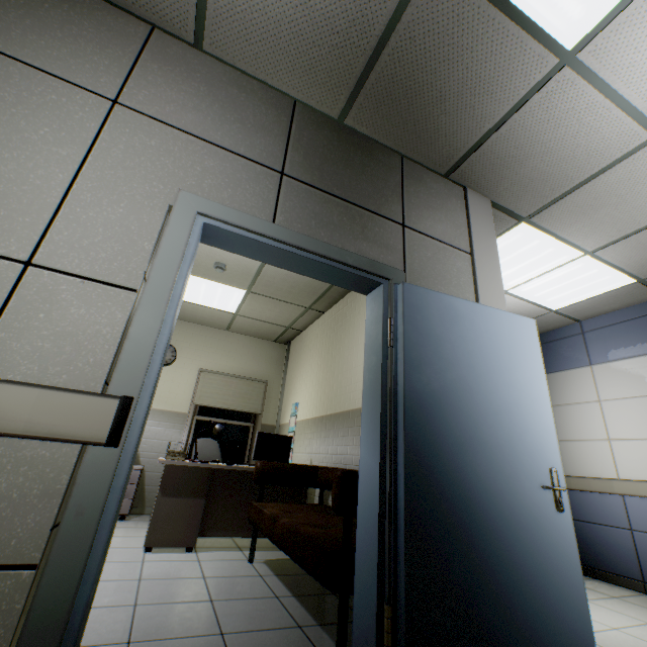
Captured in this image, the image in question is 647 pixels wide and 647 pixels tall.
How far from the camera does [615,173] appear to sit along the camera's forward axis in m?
2.56

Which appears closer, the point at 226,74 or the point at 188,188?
the point at 188,188

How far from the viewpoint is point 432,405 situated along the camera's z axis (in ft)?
5.74

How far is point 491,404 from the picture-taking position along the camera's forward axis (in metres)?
1.89

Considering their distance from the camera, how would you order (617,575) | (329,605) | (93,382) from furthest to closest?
(617,575)
(329,605)
(93,382)

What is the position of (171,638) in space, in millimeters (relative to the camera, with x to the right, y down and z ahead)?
(-865, 1790, 1839)

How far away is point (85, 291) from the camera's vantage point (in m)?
1.34

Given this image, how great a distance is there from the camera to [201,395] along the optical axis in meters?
5.98

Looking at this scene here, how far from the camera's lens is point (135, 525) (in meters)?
4.38

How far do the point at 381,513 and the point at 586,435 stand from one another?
4444 mm

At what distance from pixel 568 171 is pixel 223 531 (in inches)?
190

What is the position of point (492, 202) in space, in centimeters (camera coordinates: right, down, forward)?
(155, -110, 295)

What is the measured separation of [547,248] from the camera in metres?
3.43

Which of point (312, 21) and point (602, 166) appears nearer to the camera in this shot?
point (312, 21)

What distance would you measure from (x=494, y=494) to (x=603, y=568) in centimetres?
397

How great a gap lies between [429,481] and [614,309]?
462 cm

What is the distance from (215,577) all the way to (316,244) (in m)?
2.96

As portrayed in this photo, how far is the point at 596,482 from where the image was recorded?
4156 mm

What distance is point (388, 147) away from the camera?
2.54 meters

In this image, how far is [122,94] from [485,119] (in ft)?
7.48

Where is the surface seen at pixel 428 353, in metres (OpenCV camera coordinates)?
(0.60, 0.17, 1.86)

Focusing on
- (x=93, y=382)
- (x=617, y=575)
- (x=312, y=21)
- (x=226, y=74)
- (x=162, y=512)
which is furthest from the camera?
(x=617, y=575)

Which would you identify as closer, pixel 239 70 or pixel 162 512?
pixel 239 70
